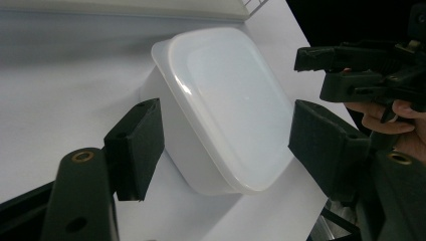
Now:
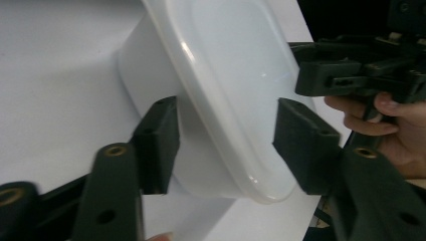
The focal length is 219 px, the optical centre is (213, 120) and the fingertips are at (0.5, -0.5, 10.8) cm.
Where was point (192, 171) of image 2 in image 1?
[197, 173]
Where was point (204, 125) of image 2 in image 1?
[198, 136]
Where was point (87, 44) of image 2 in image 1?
[119, 86]
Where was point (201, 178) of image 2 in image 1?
[204, 178]
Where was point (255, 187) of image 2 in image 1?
[239, 182]
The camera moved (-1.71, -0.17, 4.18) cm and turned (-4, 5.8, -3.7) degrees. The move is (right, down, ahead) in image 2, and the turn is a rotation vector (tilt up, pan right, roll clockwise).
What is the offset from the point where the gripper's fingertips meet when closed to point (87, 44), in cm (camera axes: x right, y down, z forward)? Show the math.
Match in image 1: (119, 86)
Lens distortion: small
Corrected for the turn = (119, 86) rotated by (4, -5.8, 3.7) degrees = (93, 61)
Shift in y = 61 - 44 = 17 px
Pixels from centre = 61 - 120 = -59 px
Depth = (focal length * move down - pixels from centre * move ahead) / shift = (219 * (-0.17) - (-59) * 4.18) / 17 = (-37.23 - (-246.62)) / 17 = 209.39 / 17 = 12.3 cm
Right of the camera = (x - centre x) * depth / focal length = (87 - 213) * 12.3 / 219 = -7.1 cm
Down from the camera = (y - centre y) * depth / focal length = (44 - 120) * 12.3 / 219 = -4.3 cm
From the fingertips = (right, down, depth) - fingertips = (-7.1, -4.3, 12.3) - (0.5, -0.5, 10.8) = (-7.6, -3.8, 1.5) cm
Between the fingers? no
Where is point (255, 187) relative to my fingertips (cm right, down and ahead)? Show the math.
Match in image 1: (239, 182)
Lens distortion: small
Corrected for the turn = (239, 182) rotated by (4, -5.8, 3.7) degrees = (213, 166)
Shift in x = 213 - 255 = -42 px
Pixels from centre = 213 - 213 = 0 px
Depth = (focal length * move right - pixels from centre * move ahead) / shift = (219 * (-1.71) - 0 * 4.18) / (-42) = (-374.49 - 0) / (-42) = -374.49 / (-42) = 8.9 cm
Right of the camera = (x - centre x) * depth / focal length = (255 - 213) * 8.9 / 219 = 1.7 cm
Down from the camera = (y - centre y) * depth / focal length = (187 - 120) * 8.9 / 219 = 2.7 cm
From the fingertips = (right, down, depth) - fingertips = (1.7, 2.7, 8.9) - (0.5, -0.5, 10.8) = (1.2, 3.2, -1.9) cm
Between the fingers? no
